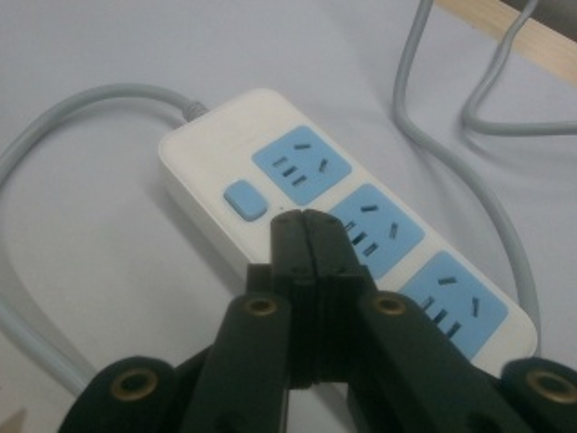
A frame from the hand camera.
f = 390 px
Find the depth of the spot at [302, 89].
Looks like 9.5 inches.

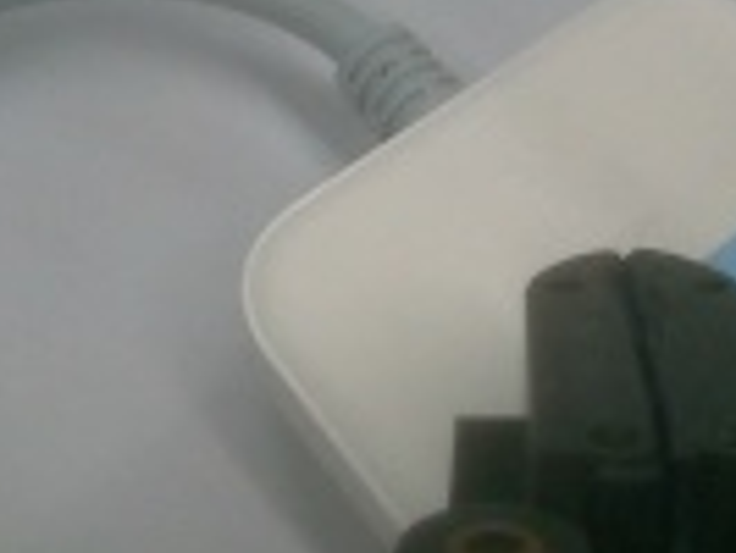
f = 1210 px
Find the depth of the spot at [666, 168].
Looks like 5.2 inches.

